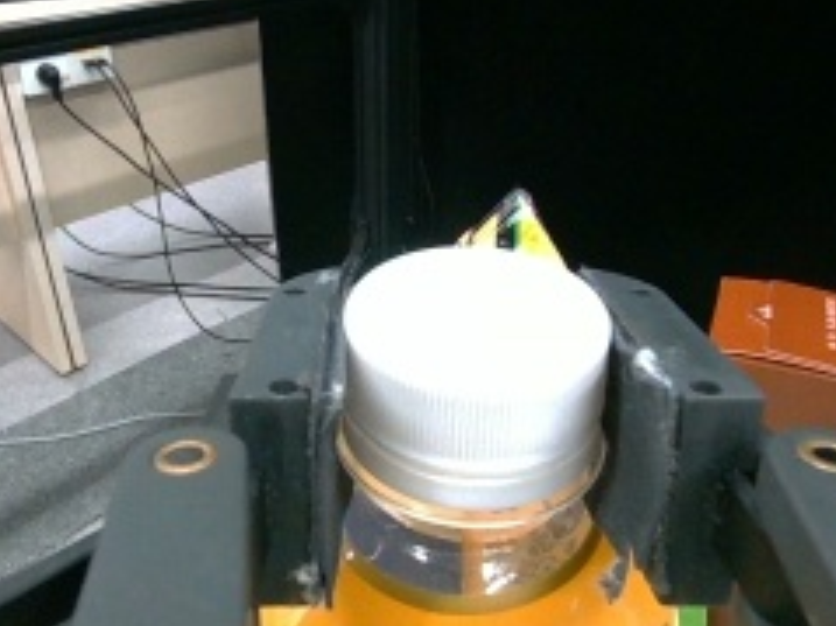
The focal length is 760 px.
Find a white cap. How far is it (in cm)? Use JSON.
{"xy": [473, 323], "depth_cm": 8.5}
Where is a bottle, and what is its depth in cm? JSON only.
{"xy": [487, 596], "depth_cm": 8.3}
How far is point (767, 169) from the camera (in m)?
0.990
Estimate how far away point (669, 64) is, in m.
1.028
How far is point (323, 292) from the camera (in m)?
0.098
